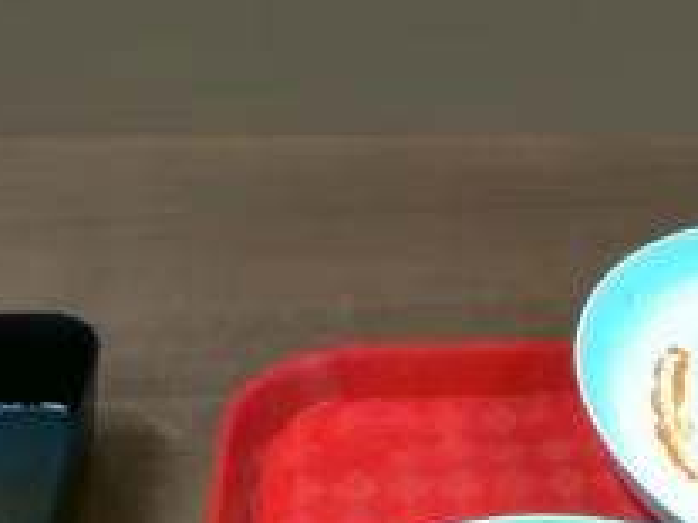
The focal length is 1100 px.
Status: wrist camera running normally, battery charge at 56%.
Q1. How far is pixel 241,126 from me, looking through this camera in millimeters? Roughly is fine. Return JSON.
A1. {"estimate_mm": 613}

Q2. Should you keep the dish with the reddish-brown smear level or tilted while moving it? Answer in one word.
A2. Level

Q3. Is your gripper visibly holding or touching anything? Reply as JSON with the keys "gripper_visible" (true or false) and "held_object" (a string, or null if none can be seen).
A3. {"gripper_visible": false, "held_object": null}

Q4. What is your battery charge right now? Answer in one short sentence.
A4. My battery charge is 56%.

Q5. Note to self: check how much farther pixel 463,318 is from the camera than pixel 92,470. Answer in millimeters. Roughly is fine. Return JSON.
A5. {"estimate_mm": 74}

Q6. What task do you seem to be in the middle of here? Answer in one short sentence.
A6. I seem to be clearing used dishes from a tray, though no action is plainly visible.

Q7. please estimate depth for the tray @ 338,457
Answer in millimeters. Roughly is fine. Return JSON.
A7. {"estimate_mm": 375}

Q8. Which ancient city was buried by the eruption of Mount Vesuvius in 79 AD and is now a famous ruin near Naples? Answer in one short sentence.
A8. The city was Pompeii.

